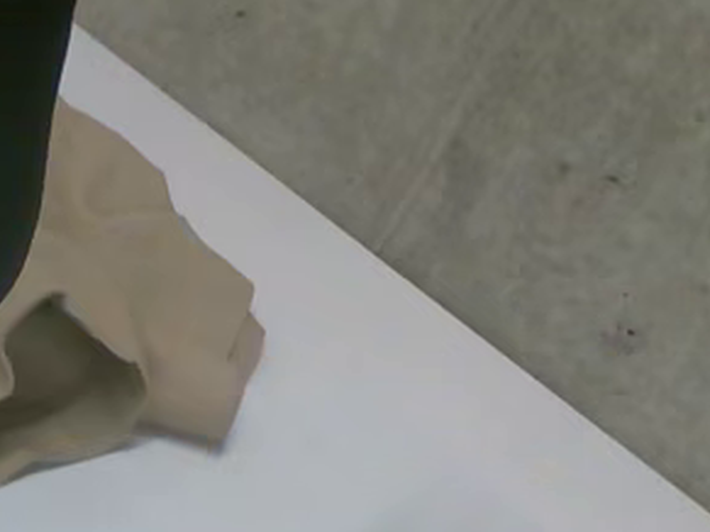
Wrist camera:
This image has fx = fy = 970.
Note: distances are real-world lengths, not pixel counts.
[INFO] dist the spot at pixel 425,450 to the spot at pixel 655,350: 0.220 m
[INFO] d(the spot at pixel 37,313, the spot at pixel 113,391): 0.051 m
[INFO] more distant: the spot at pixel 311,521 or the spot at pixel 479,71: the spot at pixel 479,71
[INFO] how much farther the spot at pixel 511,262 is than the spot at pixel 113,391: 0.289 m
